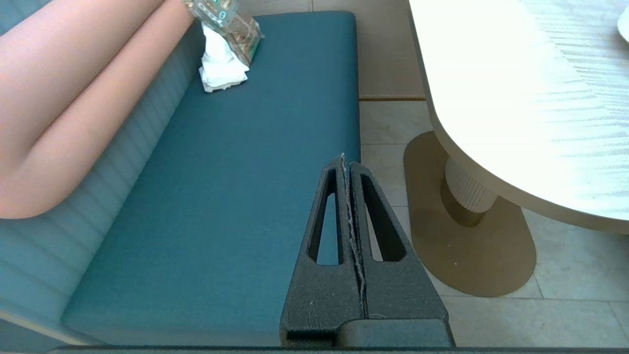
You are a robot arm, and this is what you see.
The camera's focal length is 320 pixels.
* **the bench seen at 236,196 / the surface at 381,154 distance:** 34.8 inches
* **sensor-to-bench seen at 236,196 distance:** 28.1 inches
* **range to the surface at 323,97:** 36.0 inches
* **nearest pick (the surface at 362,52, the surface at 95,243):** The surface at 95,243
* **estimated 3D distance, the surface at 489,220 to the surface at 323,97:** 29.4 inches
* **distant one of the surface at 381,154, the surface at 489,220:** The surface at 381,154
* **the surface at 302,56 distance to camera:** 42.1 inches
